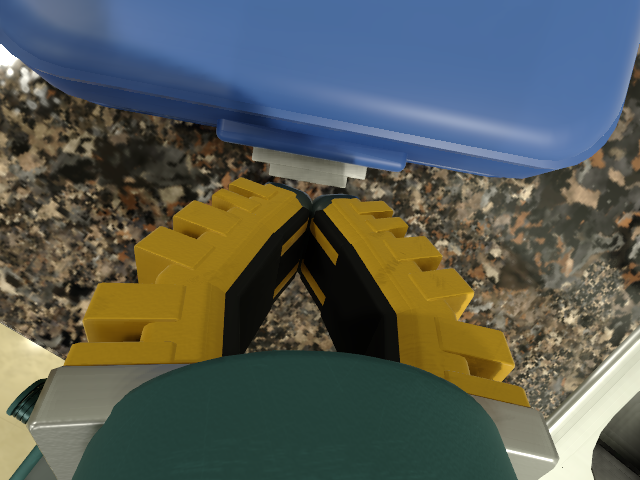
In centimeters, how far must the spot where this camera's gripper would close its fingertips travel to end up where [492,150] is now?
7.1

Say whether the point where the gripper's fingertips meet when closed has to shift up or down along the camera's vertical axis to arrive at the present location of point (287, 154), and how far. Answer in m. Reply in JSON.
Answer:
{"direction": "up", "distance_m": 0.034}

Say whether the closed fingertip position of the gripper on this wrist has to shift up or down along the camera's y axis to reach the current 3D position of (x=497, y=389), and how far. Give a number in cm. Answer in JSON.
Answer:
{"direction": "down", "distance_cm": 2.6}

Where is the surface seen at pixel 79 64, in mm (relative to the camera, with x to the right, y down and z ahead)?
(-68, -49, 103)

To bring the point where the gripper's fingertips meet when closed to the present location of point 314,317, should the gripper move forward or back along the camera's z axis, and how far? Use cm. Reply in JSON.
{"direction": "forward", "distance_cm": 9.9}

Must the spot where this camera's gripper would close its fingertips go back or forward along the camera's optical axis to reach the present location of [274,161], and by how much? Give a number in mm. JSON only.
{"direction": "forward", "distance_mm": 20}

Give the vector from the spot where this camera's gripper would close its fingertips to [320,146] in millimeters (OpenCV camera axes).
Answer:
(5, -35, 12)

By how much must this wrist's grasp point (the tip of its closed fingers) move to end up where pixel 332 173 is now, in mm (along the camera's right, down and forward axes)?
(10, -28, 23)

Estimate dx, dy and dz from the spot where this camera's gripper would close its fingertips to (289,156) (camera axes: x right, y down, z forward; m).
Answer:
(-0.006, -0.033, 0.020)

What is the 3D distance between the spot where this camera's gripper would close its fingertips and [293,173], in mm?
35

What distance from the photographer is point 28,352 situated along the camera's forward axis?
1.135 meters

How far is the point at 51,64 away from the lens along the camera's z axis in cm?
10.5

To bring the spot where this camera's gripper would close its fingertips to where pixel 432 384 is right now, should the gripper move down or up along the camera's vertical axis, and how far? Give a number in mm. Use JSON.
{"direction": "down", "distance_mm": 17}

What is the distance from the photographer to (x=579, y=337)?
23.9 centimetres

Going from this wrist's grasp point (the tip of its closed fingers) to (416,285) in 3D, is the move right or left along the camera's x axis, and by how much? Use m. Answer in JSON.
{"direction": "right", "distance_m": 0.028}

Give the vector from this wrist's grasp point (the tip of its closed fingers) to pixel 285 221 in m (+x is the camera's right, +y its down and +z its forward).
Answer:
(-0.005, -0.007, -0.017)

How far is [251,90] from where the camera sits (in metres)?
0.109

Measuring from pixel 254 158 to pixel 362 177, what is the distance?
0.042 m
